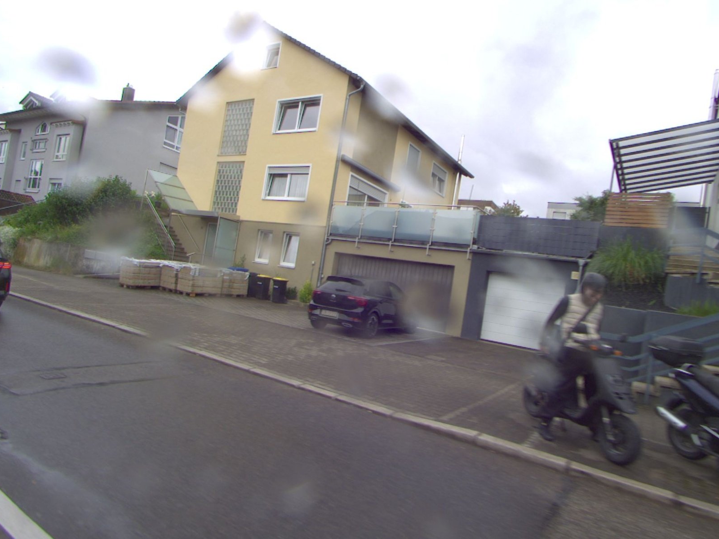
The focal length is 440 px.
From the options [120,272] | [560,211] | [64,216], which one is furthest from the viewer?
[560,211]

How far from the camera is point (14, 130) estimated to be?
35988 mm

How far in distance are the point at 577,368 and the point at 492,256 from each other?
30.2ft

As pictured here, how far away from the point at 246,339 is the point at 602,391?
254 inches

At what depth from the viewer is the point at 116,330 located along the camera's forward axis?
8.37 meters

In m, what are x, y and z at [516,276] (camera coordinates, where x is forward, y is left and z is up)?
(13.43, -4.84, -0.19)

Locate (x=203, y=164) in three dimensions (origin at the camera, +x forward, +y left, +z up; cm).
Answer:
(2202, 749, 488)

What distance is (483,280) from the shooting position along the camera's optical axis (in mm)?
13631

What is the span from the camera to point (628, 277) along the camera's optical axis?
10217 millimetres

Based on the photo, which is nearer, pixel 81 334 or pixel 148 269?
pixel 81 334

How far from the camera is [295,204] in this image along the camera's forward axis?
18.3 meters

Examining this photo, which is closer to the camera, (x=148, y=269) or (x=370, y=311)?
(x=370, y=311)

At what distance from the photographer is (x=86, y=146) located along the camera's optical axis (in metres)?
29.4

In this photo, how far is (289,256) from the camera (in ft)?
61.4

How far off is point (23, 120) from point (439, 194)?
3189 centimetres

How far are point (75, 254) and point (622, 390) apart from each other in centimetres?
1986

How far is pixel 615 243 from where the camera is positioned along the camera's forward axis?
1132 centimetres

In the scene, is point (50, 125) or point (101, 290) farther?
point (50, 125)

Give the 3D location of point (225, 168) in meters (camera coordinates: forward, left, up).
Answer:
(21.33, 6.25, 4.54)

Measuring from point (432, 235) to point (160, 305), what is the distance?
851 cm

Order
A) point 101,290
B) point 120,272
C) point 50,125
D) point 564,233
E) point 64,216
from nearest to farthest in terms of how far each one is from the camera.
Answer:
point 564,233, point 101,290, point 120,272, point 64,216, point 50,125

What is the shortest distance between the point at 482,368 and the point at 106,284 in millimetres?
13903

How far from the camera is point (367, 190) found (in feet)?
63.5
